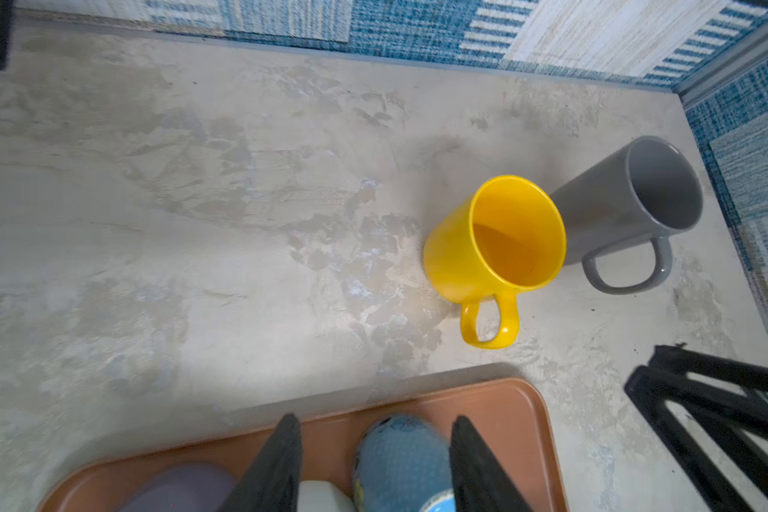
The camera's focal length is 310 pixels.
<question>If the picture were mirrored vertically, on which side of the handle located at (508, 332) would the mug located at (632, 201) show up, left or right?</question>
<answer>right</answer>
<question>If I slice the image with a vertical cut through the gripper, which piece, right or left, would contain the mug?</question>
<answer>right</answer>
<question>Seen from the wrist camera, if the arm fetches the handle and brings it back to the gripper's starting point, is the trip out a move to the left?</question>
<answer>no</answer>
